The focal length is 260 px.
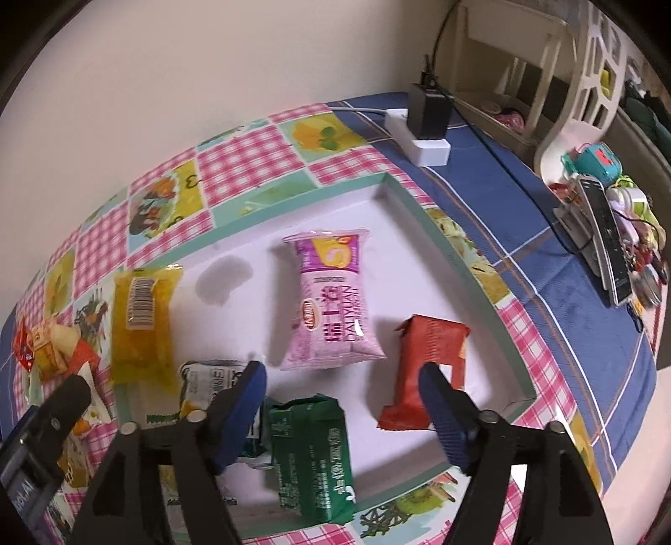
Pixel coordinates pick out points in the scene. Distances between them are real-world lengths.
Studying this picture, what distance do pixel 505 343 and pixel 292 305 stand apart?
0.157 metres

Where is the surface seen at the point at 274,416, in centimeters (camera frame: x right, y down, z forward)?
(-3.9, 7.1, 13.7)

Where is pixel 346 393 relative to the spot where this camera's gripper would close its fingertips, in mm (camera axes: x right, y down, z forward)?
(3, 28, 33)

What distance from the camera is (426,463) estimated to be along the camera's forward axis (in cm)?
13.8

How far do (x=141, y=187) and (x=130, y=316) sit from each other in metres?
0.257

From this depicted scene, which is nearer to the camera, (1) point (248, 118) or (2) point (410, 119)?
(2) point (410, 119)

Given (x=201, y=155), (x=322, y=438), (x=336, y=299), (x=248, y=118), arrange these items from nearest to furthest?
(x=322, y=438), (x=336, y=299), (x=201, y=155), (x=248, y=118)

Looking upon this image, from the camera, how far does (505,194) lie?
24.8cm

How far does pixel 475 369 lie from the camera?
0.538 ft

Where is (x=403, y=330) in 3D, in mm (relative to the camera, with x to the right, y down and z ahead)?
(45, 25, 179)

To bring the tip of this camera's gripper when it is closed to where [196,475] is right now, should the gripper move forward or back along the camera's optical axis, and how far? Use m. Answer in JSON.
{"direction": "back", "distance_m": 0.083}

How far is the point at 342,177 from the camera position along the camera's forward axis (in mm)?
259

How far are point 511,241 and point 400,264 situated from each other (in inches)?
5.05

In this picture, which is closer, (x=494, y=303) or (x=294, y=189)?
(x=494, y=303)

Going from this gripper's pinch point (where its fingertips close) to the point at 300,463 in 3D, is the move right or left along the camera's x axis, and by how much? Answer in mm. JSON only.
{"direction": "left", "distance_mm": 22}

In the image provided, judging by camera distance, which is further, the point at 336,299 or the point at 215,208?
the point at 215,208

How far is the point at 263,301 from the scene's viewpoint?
19.4 cm

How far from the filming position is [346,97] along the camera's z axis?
1.188 feet

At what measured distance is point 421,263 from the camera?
20.4cm

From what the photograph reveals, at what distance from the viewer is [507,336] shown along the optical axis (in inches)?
5.82

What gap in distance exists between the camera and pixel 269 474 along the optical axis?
13.9 cm

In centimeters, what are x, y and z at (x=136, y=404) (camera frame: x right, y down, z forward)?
(-17.0, 9.0, 15.1)

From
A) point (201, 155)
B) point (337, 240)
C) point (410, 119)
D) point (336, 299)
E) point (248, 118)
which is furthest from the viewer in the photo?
point (248, 118)

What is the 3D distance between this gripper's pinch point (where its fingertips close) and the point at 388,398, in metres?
0.053

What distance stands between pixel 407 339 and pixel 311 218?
0.139 meters

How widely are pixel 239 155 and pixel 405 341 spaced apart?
11.85 inches

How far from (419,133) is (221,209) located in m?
0.236
